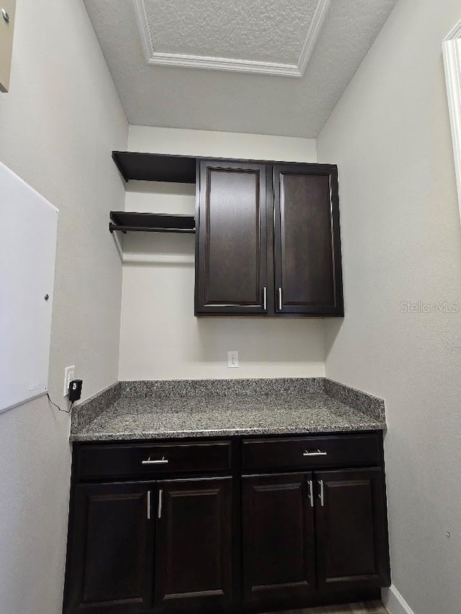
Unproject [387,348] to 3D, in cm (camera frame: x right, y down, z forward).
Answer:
(79, 21, 150)

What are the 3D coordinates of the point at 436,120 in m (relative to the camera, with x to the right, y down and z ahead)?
(0.83, -0.75, 1.20)

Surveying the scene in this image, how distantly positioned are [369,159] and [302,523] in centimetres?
195

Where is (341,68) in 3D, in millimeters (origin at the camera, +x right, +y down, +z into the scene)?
(653, -1412, 1766)

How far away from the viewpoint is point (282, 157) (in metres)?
2.36

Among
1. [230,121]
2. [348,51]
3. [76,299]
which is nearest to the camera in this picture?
[76,299]

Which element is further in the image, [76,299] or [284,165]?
[284,165]

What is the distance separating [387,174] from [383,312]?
2.27ft

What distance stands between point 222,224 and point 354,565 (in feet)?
6.49

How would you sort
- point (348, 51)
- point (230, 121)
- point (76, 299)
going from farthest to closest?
point (230, 121) → point (348, 51) → point (76, 299)

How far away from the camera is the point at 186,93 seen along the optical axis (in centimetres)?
193

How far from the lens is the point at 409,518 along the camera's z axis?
1354mm

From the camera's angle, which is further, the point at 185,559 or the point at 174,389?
the point at 174,389

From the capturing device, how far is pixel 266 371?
220 cm

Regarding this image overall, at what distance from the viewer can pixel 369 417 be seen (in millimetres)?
1627

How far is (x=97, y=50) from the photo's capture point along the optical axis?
159cm

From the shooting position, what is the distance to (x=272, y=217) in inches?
77.5

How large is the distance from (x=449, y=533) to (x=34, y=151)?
2072 millimetres

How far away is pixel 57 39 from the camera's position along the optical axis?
1.18 m

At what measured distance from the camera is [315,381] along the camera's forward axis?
7.20 feet

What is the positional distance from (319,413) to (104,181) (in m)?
1.85

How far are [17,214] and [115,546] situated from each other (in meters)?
1.47

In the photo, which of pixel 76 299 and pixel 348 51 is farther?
pixel 348 51
